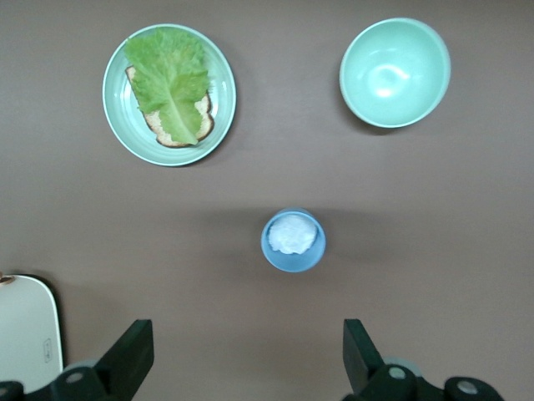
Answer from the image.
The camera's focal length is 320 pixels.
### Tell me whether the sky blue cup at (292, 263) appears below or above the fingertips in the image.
Above

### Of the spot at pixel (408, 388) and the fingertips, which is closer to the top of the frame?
The fingertips

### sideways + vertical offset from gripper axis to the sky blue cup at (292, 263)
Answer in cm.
Right 4.1cm and down 4.2cm

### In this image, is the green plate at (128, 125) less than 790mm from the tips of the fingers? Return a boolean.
True

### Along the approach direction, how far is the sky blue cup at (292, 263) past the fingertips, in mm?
Approximately 272mm

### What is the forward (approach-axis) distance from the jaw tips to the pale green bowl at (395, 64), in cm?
Approximately 30.1cm

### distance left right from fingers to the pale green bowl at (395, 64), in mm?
Right 184mm

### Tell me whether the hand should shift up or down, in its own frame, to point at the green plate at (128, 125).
Up

